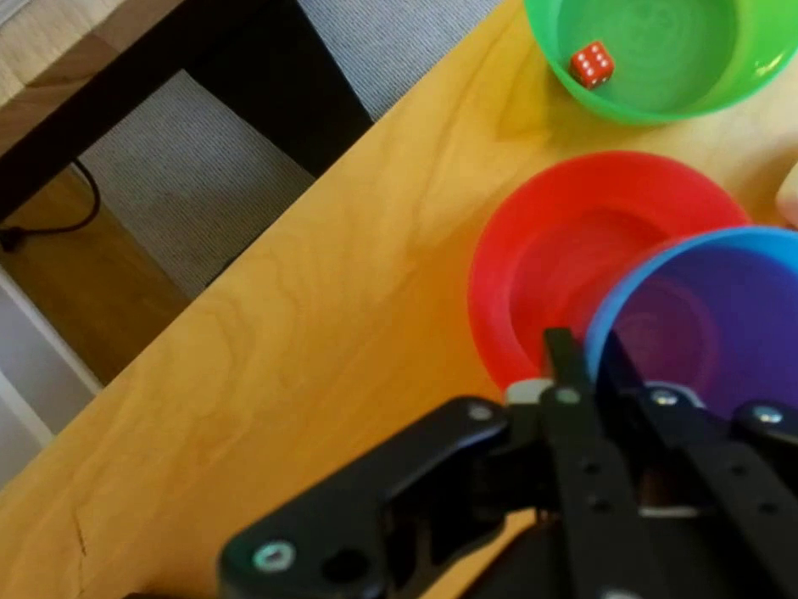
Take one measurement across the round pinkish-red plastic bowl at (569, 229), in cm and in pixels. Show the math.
True size ≈ 10.7 cm
Opposite edges: (470, 325), (686, 167)
Size in pixels = √((686 - 470)² + (325 - 167)²) = 268 px
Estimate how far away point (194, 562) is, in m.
0.309
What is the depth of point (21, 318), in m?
1.066
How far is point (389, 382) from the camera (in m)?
0.306
